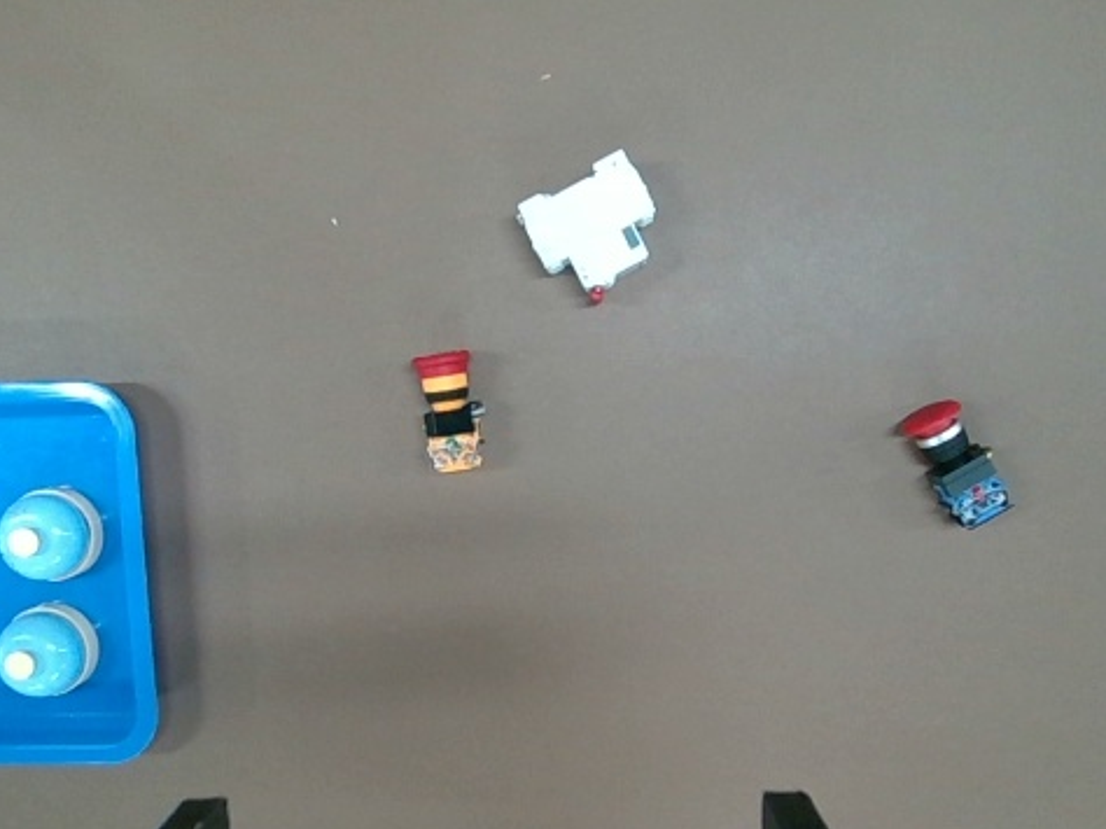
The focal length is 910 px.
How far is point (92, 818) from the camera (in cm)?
65.9
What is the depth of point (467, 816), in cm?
64.1
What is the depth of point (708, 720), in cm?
62.2
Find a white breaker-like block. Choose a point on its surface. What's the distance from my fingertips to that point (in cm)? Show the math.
Where the fingertips would meet: pixel (496, 811), depth ≈ 16.4 cm
White breaker-like block: pixel (584, 227), depth ≈ 55.6 cm
Ahead = object depth - fingertip depth = 55.6 - 16.4 = 39.2 cm
Right of the fingertips ≈ 2.8 cm
Down from the fingertips ≈ -21.7 cm
Straight-line distance = sqrt(ahead^2 + right^2 + down^2) = sqrt(39.2^2 + 2.8^2 + (-21.7)^2) = 44.9 cm
